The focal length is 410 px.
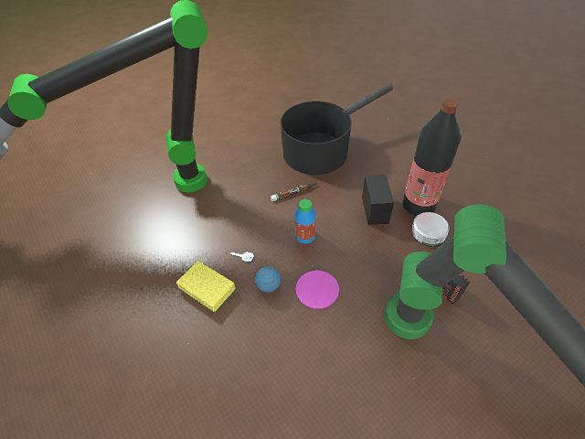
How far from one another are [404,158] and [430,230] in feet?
1.00

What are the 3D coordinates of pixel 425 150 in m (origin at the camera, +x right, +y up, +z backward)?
(0.298, 0.154, -0.913)

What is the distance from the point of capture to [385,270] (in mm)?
955

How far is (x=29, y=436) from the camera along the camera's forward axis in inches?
29.23

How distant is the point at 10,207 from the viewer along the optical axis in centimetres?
112.1

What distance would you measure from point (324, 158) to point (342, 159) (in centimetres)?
7.1

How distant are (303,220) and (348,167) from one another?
316 mm

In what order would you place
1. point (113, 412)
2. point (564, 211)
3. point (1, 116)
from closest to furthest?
point (113, 412), point (1, 116), point (564, 211)

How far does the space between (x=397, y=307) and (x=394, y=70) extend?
3.352ft

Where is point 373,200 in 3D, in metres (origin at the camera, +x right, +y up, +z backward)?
(0.197, 0.046, -0.993)

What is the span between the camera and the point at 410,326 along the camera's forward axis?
32.44 inches

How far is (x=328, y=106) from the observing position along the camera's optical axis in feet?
3.98

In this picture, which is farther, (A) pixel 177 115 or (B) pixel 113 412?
(A) pixel 177 115

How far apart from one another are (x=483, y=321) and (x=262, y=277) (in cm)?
47.8

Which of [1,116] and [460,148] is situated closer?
[1,116]

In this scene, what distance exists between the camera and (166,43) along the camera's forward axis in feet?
2.78

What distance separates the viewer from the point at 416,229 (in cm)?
99.2

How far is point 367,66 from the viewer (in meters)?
1.56

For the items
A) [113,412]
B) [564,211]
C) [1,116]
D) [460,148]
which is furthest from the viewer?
[460,148]

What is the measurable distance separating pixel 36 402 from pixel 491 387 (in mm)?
870

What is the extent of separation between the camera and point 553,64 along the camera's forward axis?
60.20 inches

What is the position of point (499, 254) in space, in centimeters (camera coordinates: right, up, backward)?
(30.2, -5.1, -59.5)
